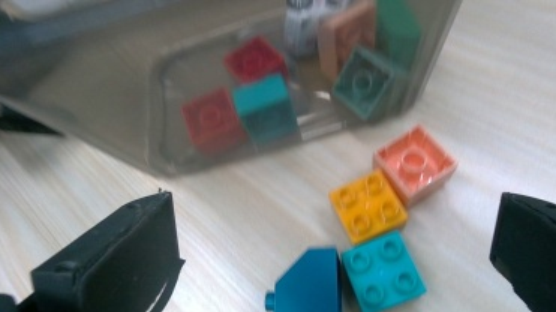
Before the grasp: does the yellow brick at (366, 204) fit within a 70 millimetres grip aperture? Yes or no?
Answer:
Yes.
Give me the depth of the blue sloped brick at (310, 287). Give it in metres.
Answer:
The depth is 0.148 metres.
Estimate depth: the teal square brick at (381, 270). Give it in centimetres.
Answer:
The teal square brick at (381, 270) sits about 15.7 centimetres away.
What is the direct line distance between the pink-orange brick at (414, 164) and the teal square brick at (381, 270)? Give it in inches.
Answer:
My estimate is 2.4 inches.
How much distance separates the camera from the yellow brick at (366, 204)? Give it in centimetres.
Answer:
The camera is 17.2 centimetres from the yellow brick at (366, 204).
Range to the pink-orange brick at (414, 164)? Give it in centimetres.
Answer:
It's 17.7 centimetres away.
